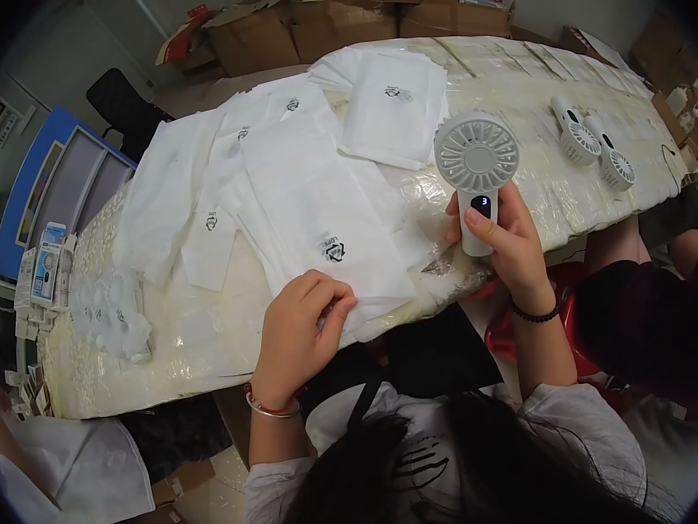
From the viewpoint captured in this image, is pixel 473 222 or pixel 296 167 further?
pixel 296 167

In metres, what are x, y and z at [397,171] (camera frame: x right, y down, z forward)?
(0.055, -0.102, 0.289)

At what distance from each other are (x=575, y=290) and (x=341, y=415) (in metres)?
0.637

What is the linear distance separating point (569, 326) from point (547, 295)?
0.473 metres

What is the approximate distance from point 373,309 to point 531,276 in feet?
0.509

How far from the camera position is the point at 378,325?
26.9 cm

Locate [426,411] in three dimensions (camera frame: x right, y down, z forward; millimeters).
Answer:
(107, 205, 315)

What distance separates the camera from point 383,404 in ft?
1.272

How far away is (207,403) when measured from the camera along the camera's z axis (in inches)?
27.54

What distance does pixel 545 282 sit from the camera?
7.90 inches

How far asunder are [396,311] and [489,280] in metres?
0.107

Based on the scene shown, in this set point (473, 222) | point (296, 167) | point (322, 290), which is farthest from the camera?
point (296, 167)

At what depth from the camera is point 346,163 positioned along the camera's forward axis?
0.293 metres

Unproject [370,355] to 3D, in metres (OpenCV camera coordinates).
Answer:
(0.045, 0.196, 0.539)

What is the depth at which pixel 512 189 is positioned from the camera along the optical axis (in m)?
0.199

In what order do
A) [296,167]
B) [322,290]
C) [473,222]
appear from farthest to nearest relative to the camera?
1. [296,167]
2. [322,290]
3. [473,222]

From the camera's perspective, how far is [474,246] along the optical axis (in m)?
0.243

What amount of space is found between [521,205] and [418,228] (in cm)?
10.8

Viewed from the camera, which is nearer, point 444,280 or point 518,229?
point 518,229

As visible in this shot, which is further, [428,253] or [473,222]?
[428,253]

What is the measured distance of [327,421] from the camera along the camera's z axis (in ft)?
1.298

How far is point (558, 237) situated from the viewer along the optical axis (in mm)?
252

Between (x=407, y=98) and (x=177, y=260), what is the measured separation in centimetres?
37.6
